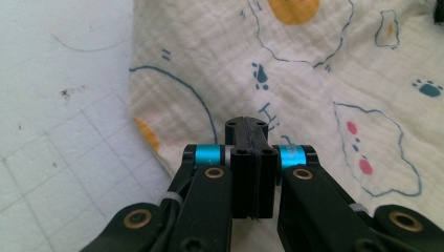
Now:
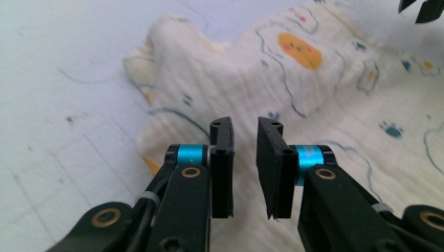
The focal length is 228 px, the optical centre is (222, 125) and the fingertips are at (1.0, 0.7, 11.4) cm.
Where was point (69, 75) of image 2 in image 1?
[65, 42]
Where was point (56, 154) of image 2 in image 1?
[49, 133]
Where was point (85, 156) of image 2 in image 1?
[82, 136]
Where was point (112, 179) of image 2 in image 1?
[113, 162]
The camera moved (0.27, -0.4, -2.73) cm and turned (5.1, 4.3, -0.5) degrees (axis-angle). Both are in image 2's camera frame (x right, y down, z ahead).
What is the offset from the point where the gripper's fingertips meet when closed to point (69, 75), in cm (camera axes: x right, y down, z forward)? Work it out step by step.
Same point in image 1: (65, 42)
Lens distortion: small
Without the rotation = (65, 42) rotated by (-5.1, -4.3, 0.5) degrees = (44, 59)
Shift in x = 44 - 69 = -25 px
Pixels from centre = 44 - 222 = -178 px
Depth = (focal length · move right - pixels from centre · move ahead) / shift = (228 · 0.27 - (-178) · (-2.73)) / (-25) = (61.56 - 485.94) / (-25) = -424.38 / (-25) = 17.0 cm
Right of the camera = (x - centre x) · depth / focal length = (69 - 222) · 17.0 / 228 = -11.4 cm
Down from the camera = (y - centre y) · depth / focal length = (75 - 125) · 17.0 / 228 = -3.7 cm
From the fingertips = (right, down, depth) - fingertips = (-11.4, -3.7, 17.0) - (1.0, 0.7, 11.4) = (-12.4, -4.4, 5.6) cm
Would closing now pinch that exact spot? no
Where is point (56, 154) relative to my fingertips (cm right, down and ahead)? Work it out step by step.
Same point in image 1: (49, 133)
Lens distortion: small
Without the rotation = (49, 133) rotated by (-5.1, -4.3, 0.5) degrees = (19, 153)
Shift in x = 19 - 56 = -37 px
Pixels from centre = 19 - 222 = -203 px
Depth = (focal length · move right - pixels from centre · move ahead) / shift = (228 · 0.27 - (-203) · (-2.73)) / (-37) = (61.56 - 554.19) / (-37) = -492.63 / (-37) = 13.3 cm
Right of the camera = (x - centre x) · depth / focal length = (56 - 222) · 13.3 / 228 = -9.7 cm
Down from the camera = (y - centre y) · depth / focal length = (154 - 125) · 13.3 / 228 = 1.7 cm
From the fingertips = (right, down, depth) - fingertips = (-9.7, 1.7, 13.3) - (1.0, 0.7, 11.4) = (-10.7, 1.0, 1.9) cm
Would closing now pinch that exact spot? no
